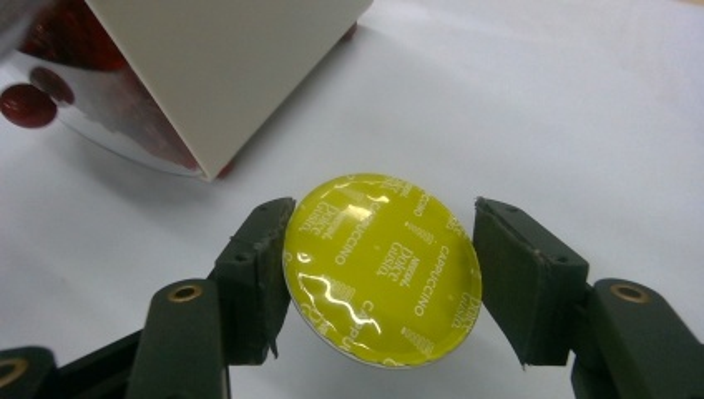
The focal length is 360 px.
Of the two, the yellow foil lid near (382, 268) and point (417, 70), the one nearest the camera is the yellow foil lid near (382, 268).
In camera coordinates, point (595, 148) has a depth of 187 mm.
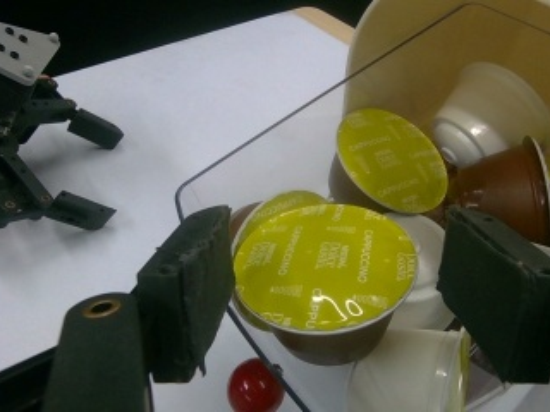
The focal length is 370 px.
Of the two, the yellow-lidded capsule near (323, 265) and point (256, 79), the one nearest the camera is the yellow-lidded capsule near (323, 265).
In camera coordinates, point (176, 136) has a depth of 370 mm.
